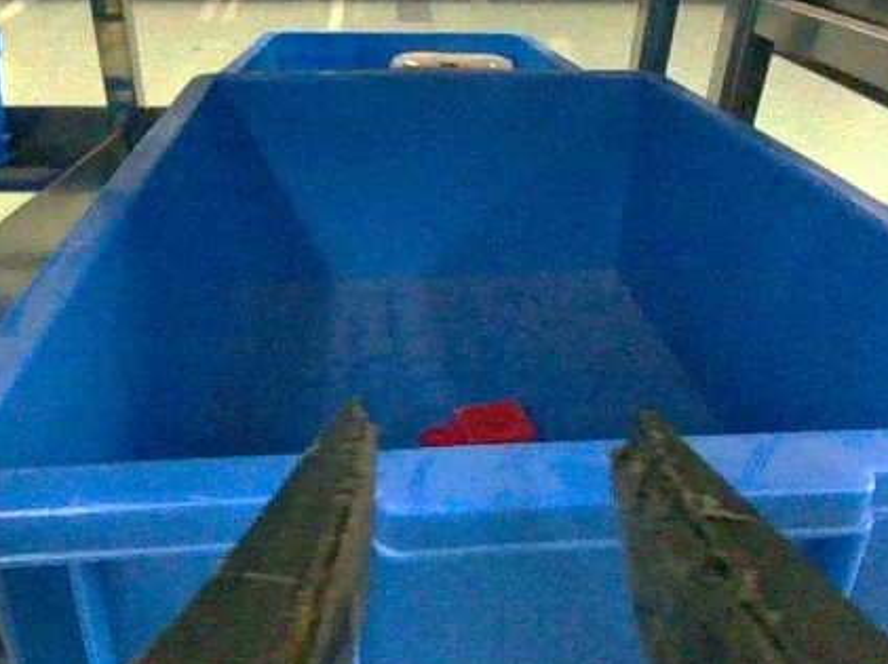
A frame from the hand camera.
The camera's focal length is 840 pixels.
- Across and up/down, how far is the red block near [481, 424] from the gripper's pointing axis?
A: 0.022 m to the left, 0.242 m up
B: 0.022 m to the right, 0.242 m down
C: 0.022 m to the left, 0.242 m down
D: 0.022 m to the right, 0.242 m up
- B: 0.022 m to the right, 0.242 m down
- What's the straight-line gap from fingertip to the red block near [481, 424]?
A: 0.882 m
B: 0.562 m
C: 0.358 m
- C: 0.358 m
